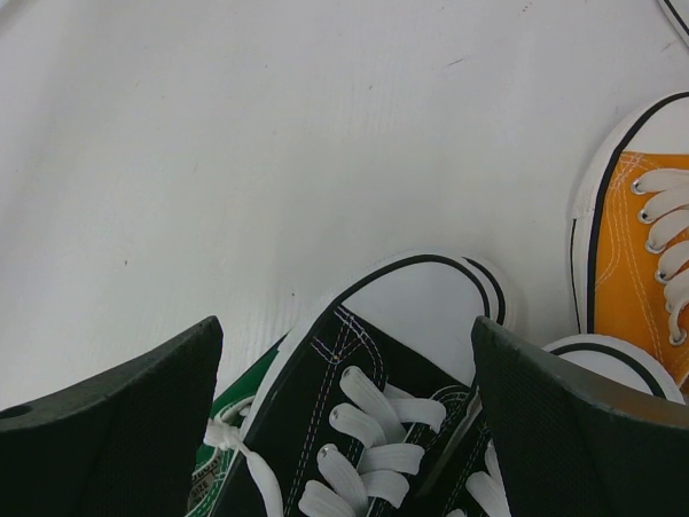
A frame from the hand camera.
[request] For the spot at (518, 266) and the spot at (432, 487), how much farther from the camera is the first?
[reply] 96 mm
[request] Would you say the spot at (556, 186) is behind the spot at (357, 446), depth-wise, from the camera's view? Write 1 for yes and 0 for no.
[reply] 1
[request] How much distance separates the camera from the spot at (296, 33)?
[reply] 351 mm
